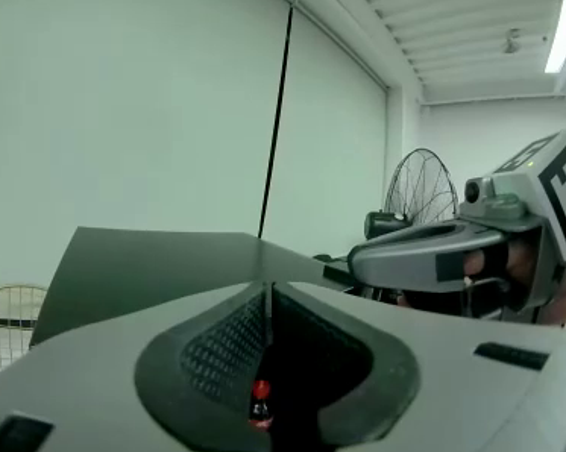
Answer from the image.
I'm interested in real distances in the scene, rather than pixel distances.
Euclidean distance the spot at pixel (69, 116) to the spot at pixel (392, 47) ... 2660 mm
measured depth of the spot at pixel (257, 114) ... 1167 mm
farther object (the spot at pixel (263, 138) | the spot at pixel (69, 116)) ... the spot at pixel (263, 138)
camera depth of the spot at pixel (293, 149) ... 1412 mm
